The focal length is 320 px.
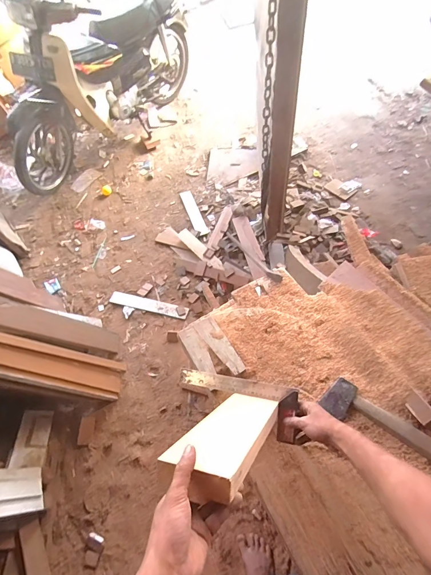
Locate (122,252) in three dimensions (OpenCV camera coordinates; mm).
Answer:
(-584, -216, 1994)

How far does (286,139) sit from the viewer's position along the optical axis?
1.204m

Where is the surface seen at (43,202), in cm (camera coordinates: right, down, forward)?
(-124.7, -61.6, 231.5)

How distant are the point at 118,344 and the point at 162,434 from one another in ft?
1.632

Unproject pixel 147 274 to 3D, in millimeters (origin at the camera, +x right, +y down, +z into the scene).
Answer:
(-401, -80, 1888)

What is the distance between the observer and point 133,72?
89.51 inches

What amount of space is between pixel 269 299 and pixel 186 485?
70.3 cm

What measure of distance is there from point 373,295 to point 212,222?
124.3cm

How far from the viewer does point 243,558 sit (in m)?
1.163

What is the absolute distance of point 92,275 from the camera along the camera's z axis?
1918 mm

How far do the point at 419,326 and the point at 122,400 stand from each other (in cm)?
124.4

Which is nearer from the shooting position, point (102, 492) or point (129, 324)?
point (102, 492)

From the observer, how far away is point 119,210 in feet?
7.308

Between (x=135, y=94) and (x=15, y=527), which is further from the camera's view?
(x=135, y=94)

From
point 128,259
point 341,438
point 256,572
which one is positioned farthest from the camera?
point 128,259

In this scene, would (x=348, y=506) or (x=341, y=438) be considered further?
(x=348, y=506)

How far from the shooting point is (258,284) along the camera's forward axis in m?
1.079

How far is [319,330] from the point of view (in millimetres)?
930

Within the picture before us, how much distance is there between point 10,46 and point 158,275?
1.790 metres

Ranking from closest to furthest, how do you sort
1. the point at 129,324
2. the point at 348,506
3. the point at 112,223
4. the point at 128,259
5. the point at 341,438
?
the point at 341,438 → the point at 348,506 → the point at 129,324 → the point at 128,259 → the point at 112,223

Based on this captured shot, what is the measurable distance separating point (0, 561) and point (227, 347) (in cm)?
123.3

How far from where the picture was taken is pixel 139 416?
1.458 m

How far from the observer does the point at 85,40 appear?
1.962 m
